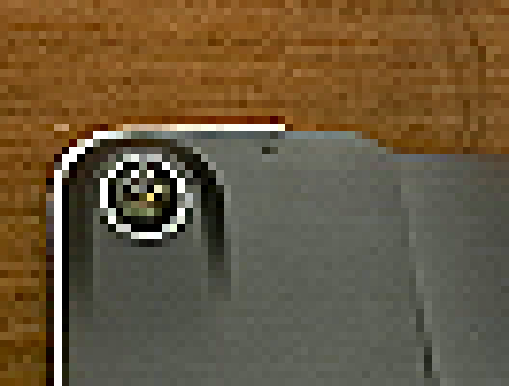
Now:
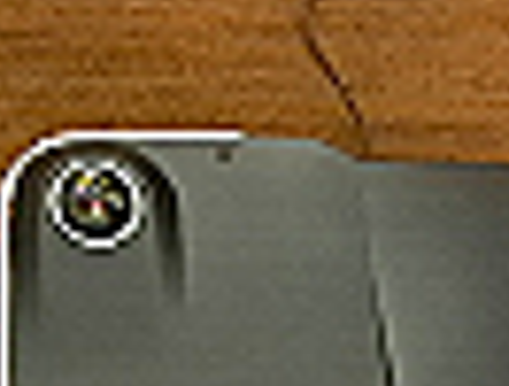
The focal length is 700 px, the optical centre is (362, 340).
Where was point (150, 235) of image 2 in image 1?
[196, 227]
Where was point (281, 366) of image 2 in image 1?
[325, 358]
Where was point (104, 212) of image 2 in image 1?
[151, 205]
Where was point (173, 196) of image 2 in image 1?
[219, 189]
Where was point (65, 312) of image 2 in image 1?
[116, 304]
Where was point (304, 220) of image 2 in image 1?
[347, 212]
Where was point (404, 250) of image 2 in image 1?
[444, 242]
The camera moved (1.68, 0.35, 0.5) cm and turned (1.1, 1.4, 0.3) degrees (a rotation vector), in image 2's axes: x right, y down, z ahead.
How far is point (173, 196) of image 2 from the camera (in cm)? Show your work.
In image 1: (219, 189)
Lens distortion: small
Without the rotation = (219, 189) rotated by (-1.1, -1.4, -0.3) degrees = (201, 203)
Parallax in x = 201 - 173 = 28 px
Pixels from centre = 201 - 362 = -161 px
Depth = (focal length · move right - pixels from centre · move ahead) / parallax = (700 · 1.68 - (-161) · 0.5) / 28 = (1176 - (-80.5)) / 28 = 1256.5 / 28 = 44.9 cm
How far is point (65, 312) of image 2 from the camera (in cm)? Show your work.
In image 1: (116, 304)
Lens distortion: small
Without the rotation = (116, 304) rotated by (-1.1, -1.4, -0.3) degrees = (97, 319)
Parallax in x = 97 - 65 = 32 px
Pixels from centre = 97 - 362 = -265 px
Depth = (focal length · move right - pixels from centre · move ahead) / parallax = (700 · 1.68 - (-265) · 0.5) / 32 = (1176 - (-132.5)) / 32 = 1308.5 / 32 = 40.9 cm
